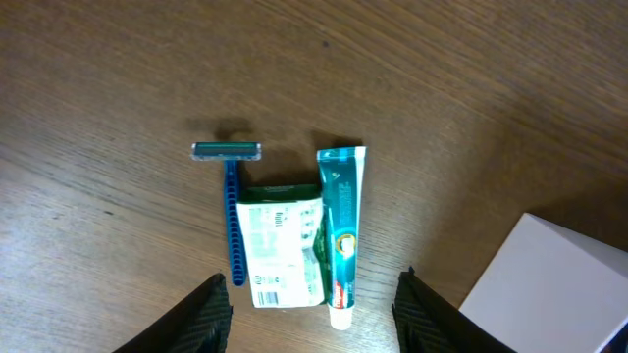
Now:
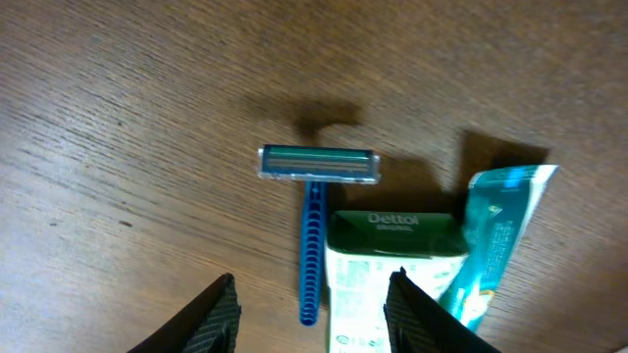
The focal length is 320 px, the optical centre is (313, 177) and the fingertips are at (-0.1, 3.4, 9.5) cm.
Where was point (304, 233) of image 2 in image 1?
[226, 204]
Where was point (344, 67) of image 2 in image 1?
[238, 99]
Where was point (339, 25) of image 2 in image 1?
[232, 78]
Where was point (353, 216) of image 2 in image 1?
[256, 188]
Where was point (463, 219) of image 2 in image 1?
[321, 184]
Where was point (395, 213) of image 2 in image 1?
[282, 186]
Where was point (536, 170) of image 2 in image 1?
[355, 149]
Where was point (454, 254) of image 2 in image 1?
[311, 198]
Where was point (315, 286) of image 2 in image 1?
[239, 248]
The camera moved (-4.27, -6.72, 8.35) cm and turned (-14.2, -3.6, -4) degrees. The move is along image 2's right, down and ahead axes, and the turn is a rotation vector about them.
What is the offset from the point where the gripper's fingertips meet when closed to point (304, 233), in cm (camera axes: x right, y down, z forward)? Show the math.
Same point in image 1: (226, 204)
Lens distortion: small
With the camera's turn undone = (226, 204) rotated by (14.2, 3.6, 4) degrees = (248, 119)
Disparity in y = 119 - 233 = -114 px
Pixels from centre = 119 - 177 = -58 px
Depth = (focal length × move down - pixels from centre × move ahead) / disparity = (320 × (-6.72) - (-58) × 8.35) / (-114) = (-2150.4 - (-484.3)) / (-114) = -1666.1 / (-114) = 14.6 cm
Right of the camera = (x - centre x) × depth / focal length = (304 - 313) × 14.6 / 320 = -0.4 cm
Down from the camera = (y - centre y) × depth / focal length = (233 - 177) × 14.6 / 320 = 2.6 cm
Offset = (right, down, depth) - fingertips = (-0.4, 2.6, 14.6) - (-0.1, 3.4, 9.5) = (-0.3, -0.8, 5.1) cm
Would closing now pinch that exact spot? no
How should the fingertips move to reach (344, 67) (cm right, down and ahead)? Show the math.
Same point in image 1: (238, 99)
Lens distortion: small
With the camera's turn undone = (238, 99) rotated by (14.2, 3.6, 4) degrees = (262, 4)
Disparity in x = 262 - 344 = -82 px
Pixels from centre = 262 - 313 = -51 px
Depth = (focal length × move right - pixels from centre × move ahead) / disparity = (320 × (-4.27) - (-51) × 8.35) / (-82) = (-1366.4 - (-425.85)) / (-82) = -940.55 / (-82) = 11.5 cm
Right of the camera = (x - centre x) × depth / focal length = (344 - 313) × 11.5 / 320 = 1.1 cm
Down from the camera = (y - centre y) × depth / focal length = (67 - 177) × 11.5 / 320 = -4.0 cm
Offset = (right, down, depth) - fingertips = (1.1, -4.0, 11.5) - (-0.1, 3.4, 9.5) = (1.2, -7.4, 2.0) cm
Would closing now pinch that exact spot? no
